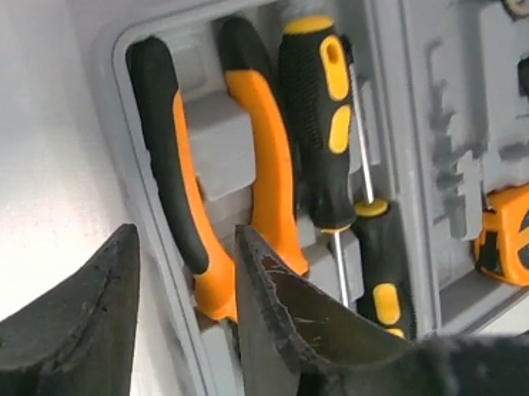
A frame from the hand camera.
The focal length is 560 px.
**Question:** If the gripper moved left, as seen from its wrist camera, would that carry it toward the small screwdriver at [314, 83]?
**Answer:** no

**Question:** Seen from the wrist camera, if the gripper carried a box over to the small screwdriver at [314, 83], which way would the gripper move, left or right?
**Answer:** right

